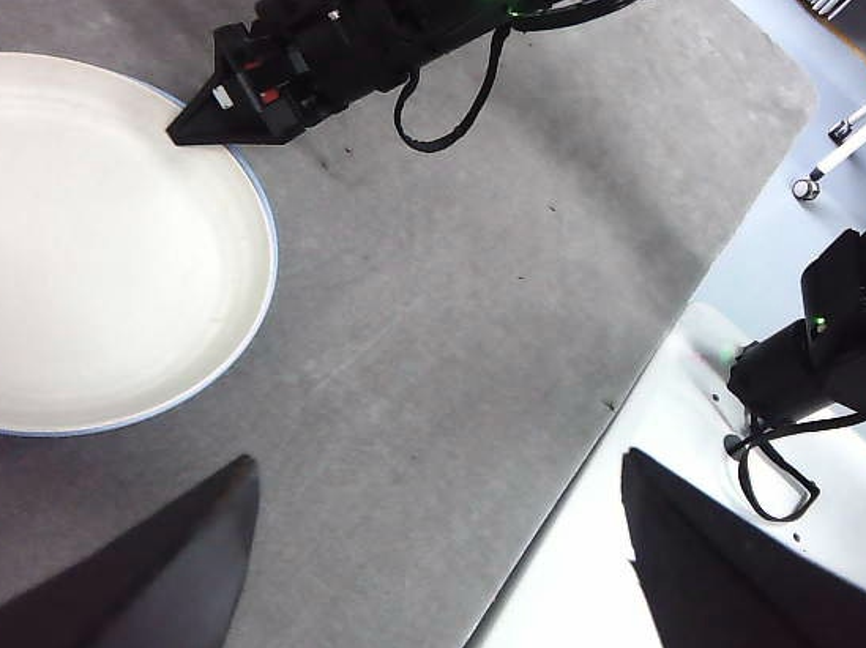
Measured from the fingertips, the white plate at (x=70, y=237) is 29.3 cm away.
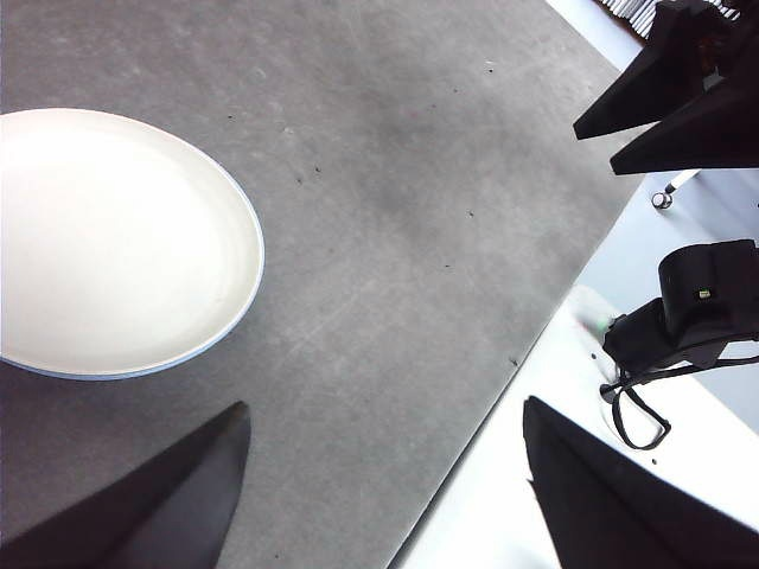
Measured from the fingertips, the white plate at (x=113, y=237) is 30.5 cm away.
